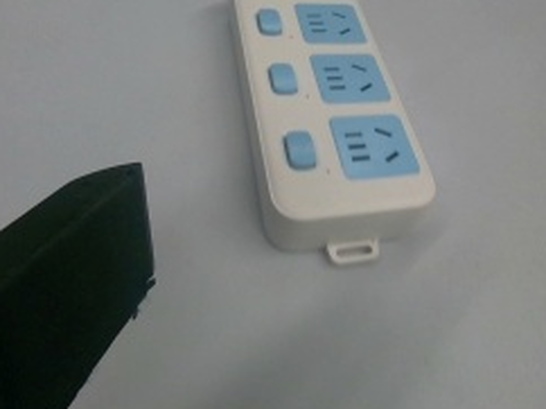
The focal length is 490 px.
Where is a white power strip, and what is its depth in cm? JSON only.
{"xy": [344, 177], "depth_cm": 20.4}
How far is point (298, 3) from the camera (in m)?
0.270
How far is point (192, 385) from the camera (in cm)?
17.0
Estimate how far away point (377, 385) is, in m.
0.183
